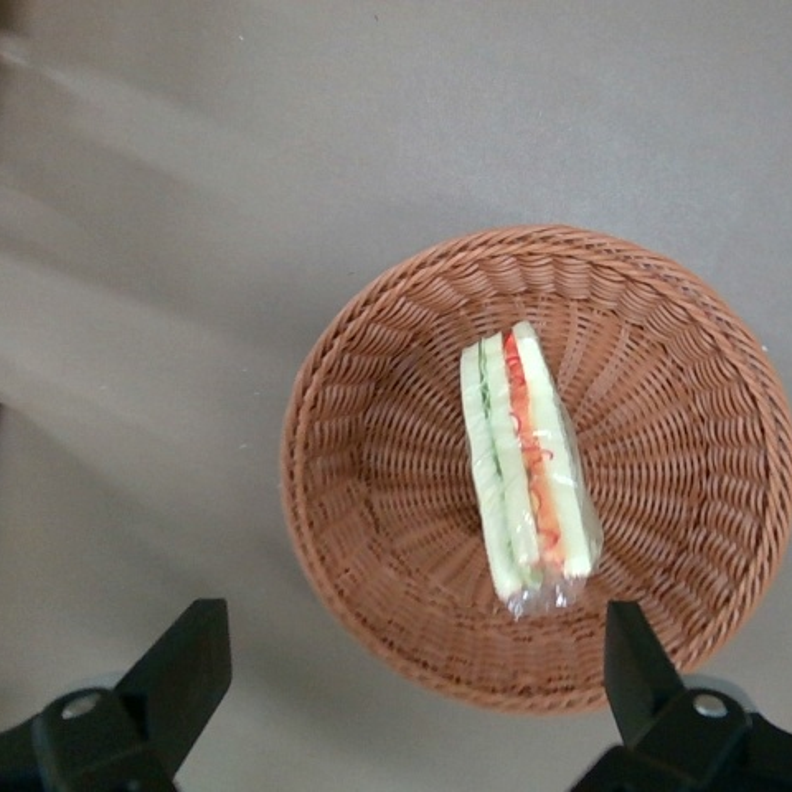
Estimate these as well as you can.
- dist the sandwich at (527, 476) to the basket at (685, 391): 135mm.
- camera-to-basket distance: 391mm.
- breadth of the basket: 289mm.
- the sandwich distance from viewpoint: 316mm.
